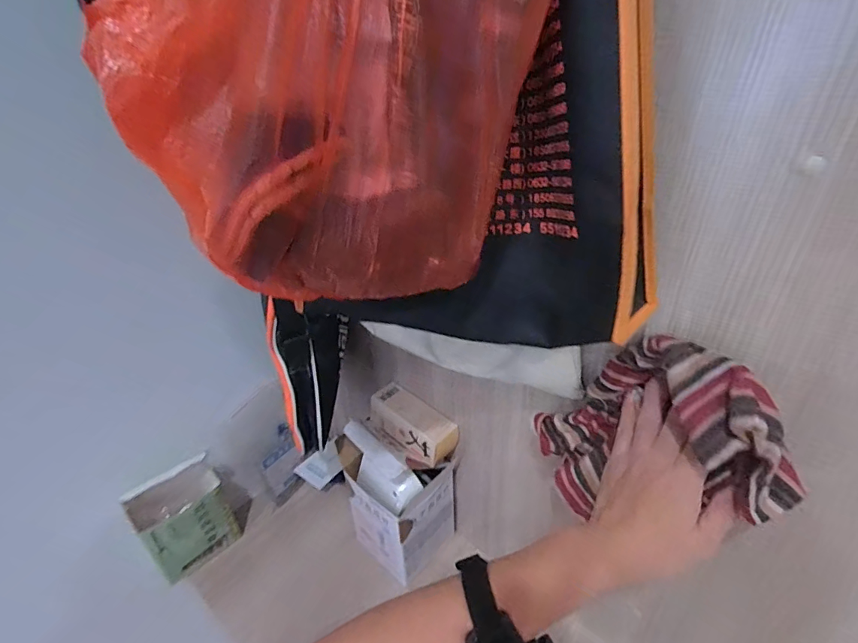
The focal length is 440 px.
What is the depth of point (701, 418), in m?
0.327
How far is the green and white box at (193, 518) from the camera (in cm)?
65.6
